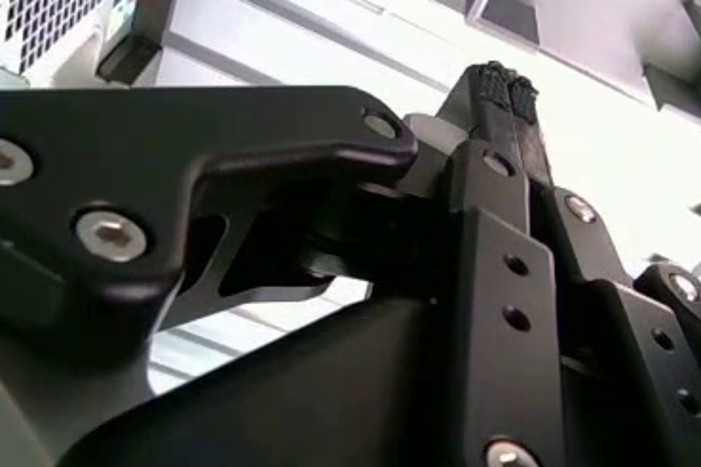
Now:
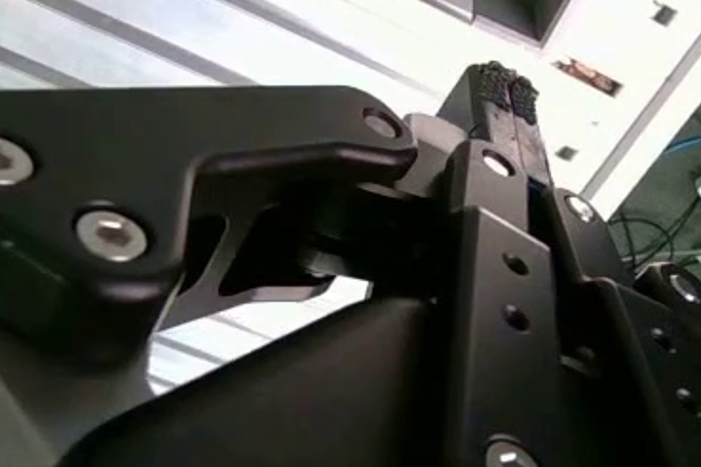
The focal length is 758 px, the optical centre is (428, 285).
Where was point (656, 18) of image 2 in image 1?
out of view
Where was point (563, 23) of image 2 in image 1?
out of view
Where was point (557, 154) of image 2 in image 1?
[696, 213]
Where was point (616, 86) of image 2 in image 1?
out of view
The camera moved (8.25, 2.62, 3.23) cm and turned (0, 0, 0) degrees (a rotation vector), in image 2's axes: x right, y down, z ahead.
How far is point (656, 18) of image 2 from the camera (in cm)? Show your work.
In image 1: out of view, so can't triangulate
Depth ≈ 33.3 cm
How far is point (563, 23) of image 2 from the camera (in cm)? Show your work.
In image 1: out of view, so can't triangulate
Depth ≈ 29.0 cm
